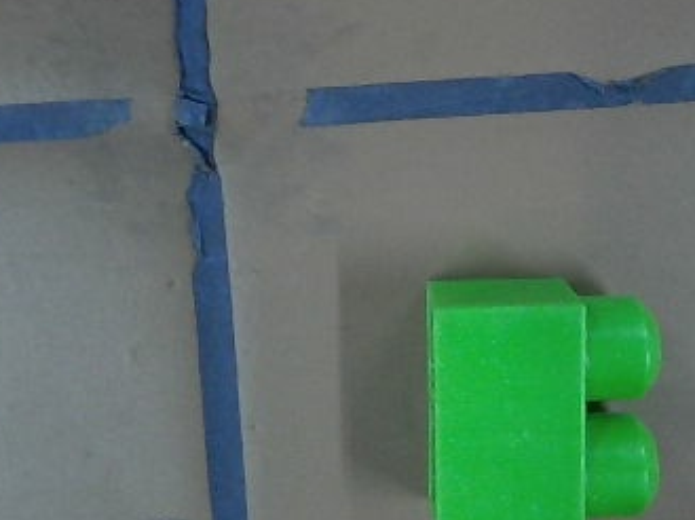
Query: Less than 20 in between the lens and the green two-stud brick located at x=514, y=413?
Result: yes
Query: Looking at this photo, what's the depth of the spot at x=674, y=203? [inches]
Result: 10.3 in
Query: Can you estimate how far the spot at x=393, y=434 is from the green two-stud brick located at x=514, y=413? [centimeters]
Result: 4.7 cm
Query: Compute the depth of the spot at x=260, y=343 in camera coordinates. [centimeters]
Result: 27.3 cm
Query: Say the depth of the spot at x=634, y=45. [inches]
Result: 10.0 in
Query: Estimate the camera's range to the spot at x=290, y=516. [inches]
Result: 11.2 in
